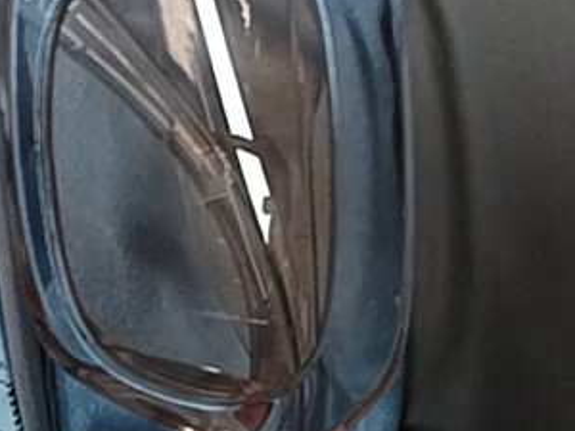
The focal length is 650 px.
> Give the 3D distance separating the surface at (240,261) and the surface at (125,397). Use centimeters.
2.9
> Say how far the surface at (391,75) is from the surface at (353,159). Use centimeters.
1.4
> From this vantage point, how far off is the surface at (29,43) in centimeters?
9.4
> How far does the surface at (85,418) lie from the point of view of this shot in centimeters?
10.2
> how far is it the surface at (31,357) to the surface at (29,43)
Use centimeters.
5.2
> How far away from the viewer does the surface at (31,357) sit in centimeters?
10.2
